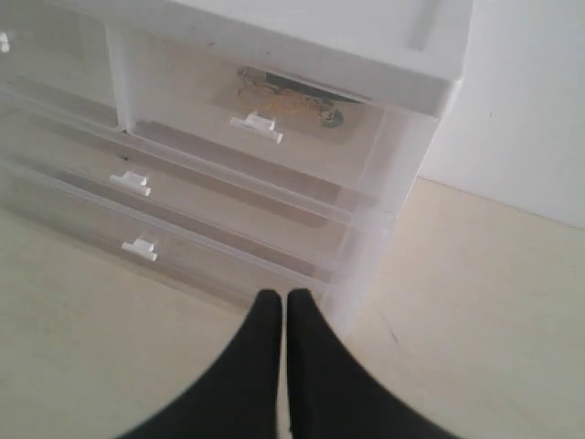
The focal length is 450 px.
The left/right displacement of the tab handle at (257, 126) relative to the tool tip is 0.018 m to the left.
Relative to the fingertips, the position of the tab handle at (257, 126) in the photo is higher.
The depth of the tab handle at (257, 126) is 0.265 m.
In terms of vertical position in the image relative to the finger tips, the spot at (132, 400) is further down.
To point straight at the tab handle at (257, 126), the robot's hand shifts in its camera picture up.
